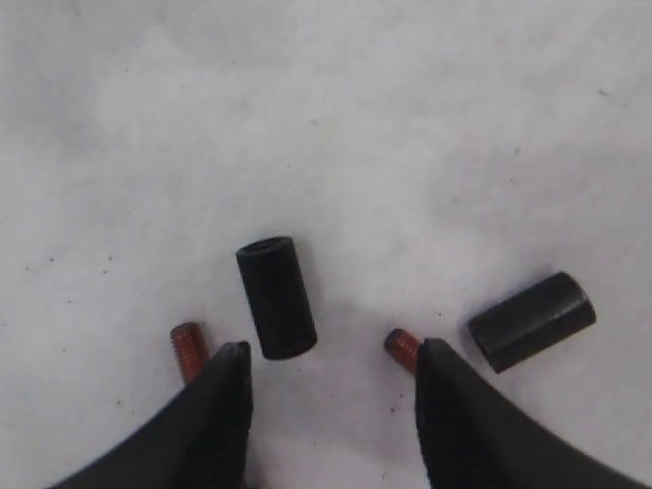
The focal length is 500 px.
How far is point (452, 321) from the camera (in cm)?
17.1
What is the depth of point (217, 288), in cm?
16.7
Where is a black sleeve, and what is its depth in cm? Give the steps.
Location: (276, 295)
Edge pixels: (261, 239), (293, 356)
Size in the image = sqrt((293 - 261)^2 + (356 - 239)^2) = 121 px
Real size ≈ 3.8 cm
Distance = focal length * real size / size in the image = 500 * 3.8 / 121 = 15.7 cm
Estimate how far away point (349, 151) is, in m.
0.156
